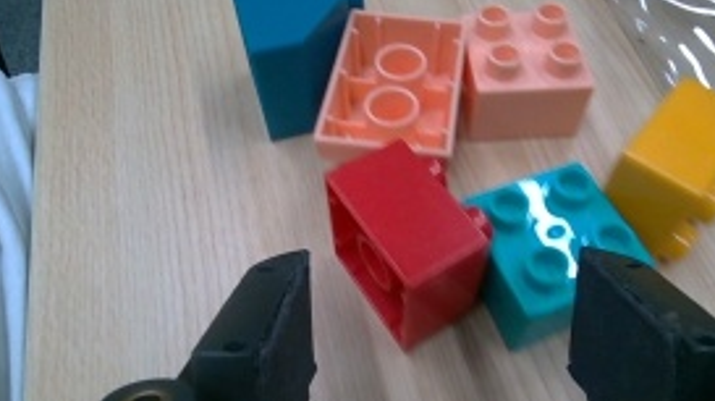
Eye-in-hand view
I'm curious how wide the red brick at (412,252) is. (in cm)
~4.2cm

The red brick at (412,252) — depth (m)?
~0.108m

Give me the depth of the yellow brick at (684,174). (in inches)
~4.6in

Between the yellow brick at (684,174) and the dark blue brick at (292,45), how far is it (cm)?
~9.3cm

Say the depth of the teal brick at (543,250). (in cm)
~11.8cm

